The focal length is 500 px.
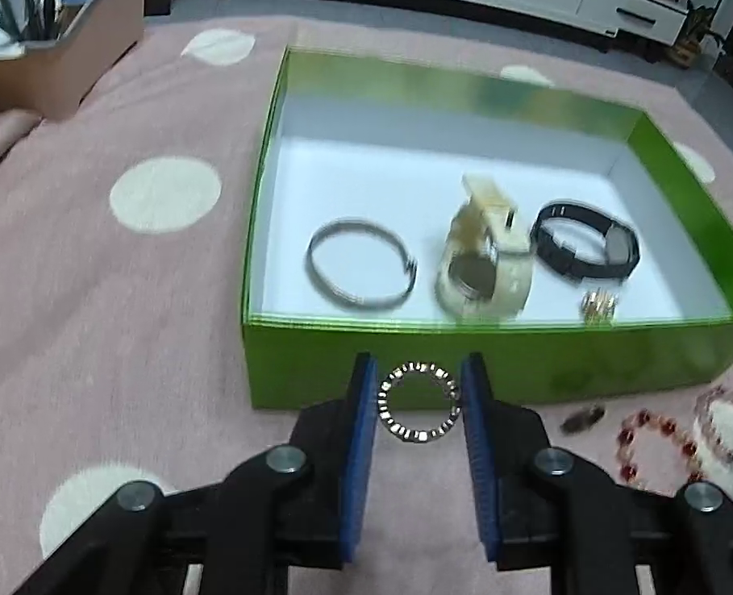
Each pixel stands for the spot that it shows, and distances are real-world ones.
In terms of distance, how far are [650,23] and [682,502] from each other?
2.380 metres

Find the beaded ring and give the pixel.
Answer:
(417,402)

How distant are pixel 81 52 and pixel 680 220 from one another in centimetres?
46.3

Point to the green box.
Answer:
(497, 375)

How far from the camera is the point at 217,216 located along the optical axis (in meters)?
0.282

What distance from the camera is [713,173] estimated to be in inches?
17.06

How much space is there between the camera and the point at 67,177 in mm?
279

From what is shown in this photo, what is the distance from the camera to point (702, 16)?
1.832 m

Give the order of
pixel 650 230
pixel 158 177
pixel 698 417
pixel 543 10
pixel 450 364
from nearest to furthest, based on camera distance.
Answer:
pixel 450 364, pixel 698 417, pixel 158 177, pixel 650 230, pixel 543 10

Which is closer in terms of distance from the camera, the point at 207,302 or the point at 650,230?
the point at 207,302

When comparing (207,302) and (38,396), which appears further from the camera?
(207,302)

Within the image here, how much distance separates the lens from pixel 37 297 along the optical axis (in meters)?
0.224

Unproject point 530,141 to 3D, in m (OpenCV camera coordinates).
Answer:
(0.122, -0.116, 0.344)

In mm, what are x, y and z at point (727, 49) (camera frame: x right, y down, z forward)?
(2095, -1405, 2050)

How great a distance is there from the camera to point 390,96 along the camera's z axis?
31.0cm

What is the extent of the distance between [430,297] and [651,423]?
0.144 metres

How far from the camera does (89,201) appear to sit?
27.0 centimetres

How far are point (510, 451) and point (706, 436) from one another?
236 millimetres

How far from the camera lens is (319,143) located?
0.335 m
